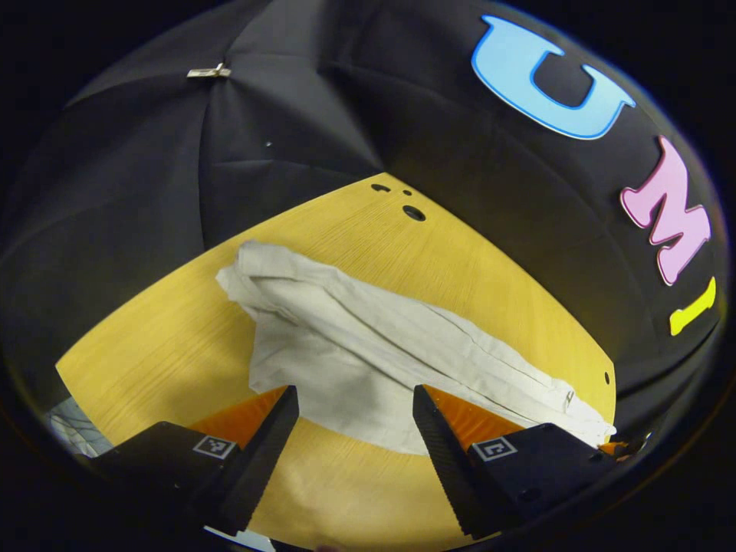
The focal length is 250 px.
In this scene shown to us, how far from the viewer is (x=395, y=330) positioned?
0.248 m

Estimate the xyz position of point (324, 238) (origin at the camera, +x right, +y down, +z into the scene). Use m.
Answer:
(-0.058, -0.058, 0.320)

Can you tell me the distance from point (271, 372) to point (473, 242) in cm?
50.3

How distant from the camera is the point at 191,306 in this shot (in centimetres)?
17.4

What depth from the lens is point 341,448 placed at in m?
0.146

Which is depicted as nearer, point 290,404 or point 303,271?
point 290,404

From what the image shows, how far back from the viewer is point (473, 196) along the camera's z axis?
0.515 metres

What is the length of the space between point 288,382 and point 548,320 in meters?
0.549

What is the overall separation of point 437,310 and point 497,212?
37.7 centimetres

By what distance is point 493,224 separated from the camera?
533 millimetres

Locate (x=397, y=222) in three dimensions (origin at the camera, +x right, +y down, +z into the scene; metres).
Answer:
(0.054, -0.110, 0.434)

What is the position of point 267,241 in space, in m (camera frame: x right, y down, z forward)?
(-0.118, -0.047, 0.271)

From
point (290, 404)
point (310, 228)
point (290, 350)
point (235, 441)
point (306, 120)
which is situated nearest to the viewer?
point (235, 441)

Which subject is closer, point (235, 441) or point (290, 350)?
point (235, 441)

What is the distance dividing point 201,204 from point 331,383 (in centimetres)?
54.9

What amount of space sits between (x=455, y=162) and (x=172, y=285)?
0.566 metres

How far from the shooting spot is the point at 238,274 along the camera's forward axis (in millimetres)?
210

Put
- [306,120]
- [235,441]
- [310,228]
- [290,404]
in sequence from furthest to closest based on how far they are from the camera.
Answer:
[306,120] → [310,228] → [290,404] → [235,441]

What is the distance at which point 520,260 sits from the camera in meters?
0.551

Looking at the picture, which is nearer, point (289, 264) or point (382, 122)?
point (289, 264)

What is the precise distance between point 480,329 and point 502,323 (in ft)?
0.266

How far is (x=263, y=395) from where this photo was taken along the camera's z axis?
0.114m

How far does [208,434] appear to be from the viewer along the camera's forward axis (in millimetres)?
64
